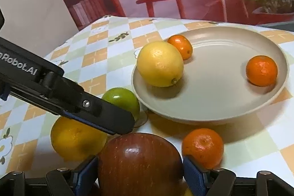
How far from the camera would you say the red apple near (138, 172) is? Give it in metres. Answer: 0.118 metres
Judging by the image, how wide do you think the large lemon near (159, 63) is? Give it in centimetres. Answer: 5.4 centimetres
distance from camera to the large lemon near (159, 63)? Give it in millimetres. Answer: 236 millimetres
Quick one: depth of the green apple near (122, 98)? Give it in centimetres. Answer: 22.2 centimetres
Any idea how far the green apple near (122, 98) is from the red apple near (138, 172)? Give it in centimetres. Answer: 11.6 centimetres
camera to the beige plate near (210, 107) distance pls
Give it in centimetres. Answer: 21.9 centimetres
